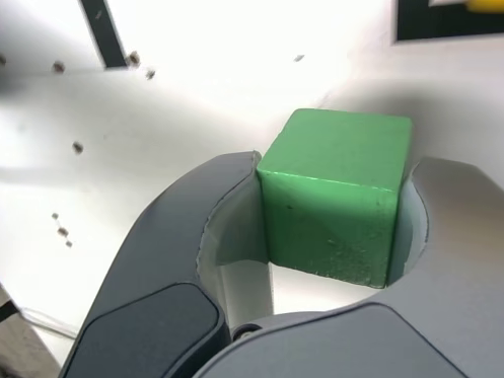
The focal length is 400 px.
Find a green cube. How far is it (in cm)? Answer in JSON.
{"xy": [336, 194], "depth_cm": 10.3}
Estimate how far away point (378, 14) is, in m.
0.20
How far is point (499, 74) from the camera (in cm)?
20.4
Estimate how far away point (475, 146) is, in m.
0.23
